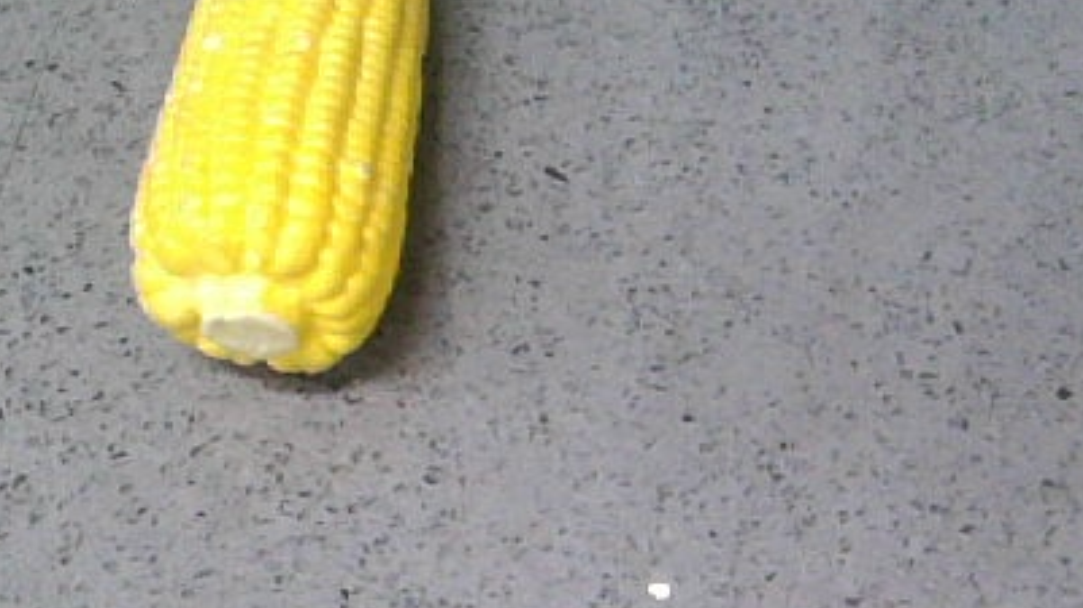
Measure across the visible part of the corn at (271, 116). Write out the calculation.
Real span ≈ 4.9 cm
Endpoints: (166, 103), (415, 134)
Span in pixels = √((415 - 166)² + (134 - 103)²) = 251 px
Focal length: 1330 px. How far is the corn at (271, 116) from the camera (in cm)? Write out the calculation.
Depth = focal length × real span / span in pixels = 1330 × 4.9 / 251 = 26.0 cm
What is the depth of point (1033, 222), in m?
0.315
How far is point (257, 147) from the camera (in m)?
0.251
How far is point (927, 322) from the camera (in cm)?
29.7
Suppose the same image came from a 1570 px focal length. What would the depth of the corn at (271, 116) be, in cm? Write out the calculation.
Depth = focal length × real span / span in pixels = 1570 × 4.9 / 251 = 30.6 cm
